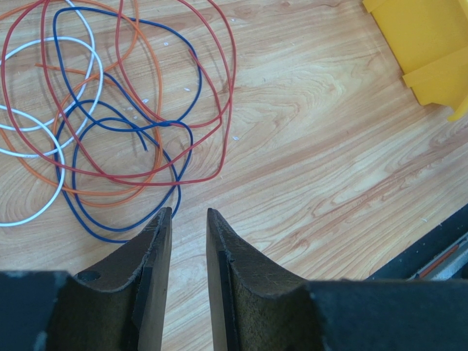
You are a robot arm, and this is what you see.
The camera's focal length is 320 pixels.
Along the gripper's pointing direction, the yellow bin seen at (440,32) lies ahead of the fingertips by 20.9 cm.
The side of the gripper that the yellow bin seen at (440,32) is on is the right.
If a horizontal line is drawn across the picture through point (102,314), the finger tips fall above it.
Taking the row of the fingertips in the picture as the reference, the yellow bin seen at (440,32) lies above it.
